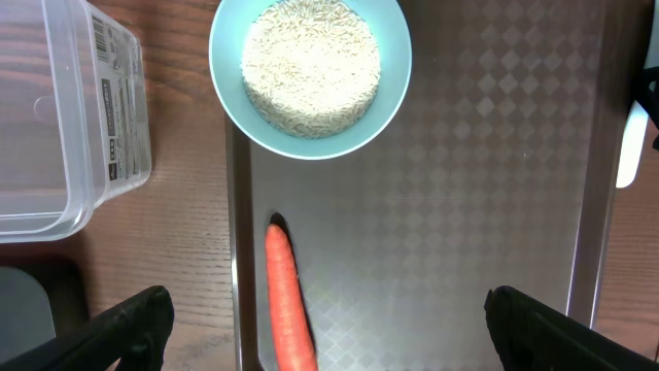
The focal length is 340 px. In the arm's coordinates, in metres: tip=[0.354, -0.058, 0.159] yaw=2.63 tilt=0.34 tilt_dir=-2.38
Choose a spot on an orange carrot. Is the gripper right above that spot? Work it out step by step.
Orange carrot: pixel (291, 336)
Spot straight below the gripper: (308, 200)
Gap right in the image ≈ -0.013 m
Gap up in the image ≈ -0.100 m
Image right, in the arm's axes = (cos(yaw), sin(yaw)) = (cos(2.63), sin(2.63)) = (-0.872, 0.490)
Image up, in the arm's axes = (-sin(yaw), cos(yaw)) = (-0.490, -0.872)
Move = gap right × image right + gap up × image up = -0.013 × (-0.872, 0.490) + (-0.100) × (-0.490, -0.872) = (0.060, 0.081) m
Goal = tip + move = (0.354, -0.058) + (0.060, 0.081) = (0.414, 0.023) m
Distance to move = √(0.060² + 0.081²) = 0.101 m
Lined up (within 0.02 m)? 0.101 ≥ 0.02, so no
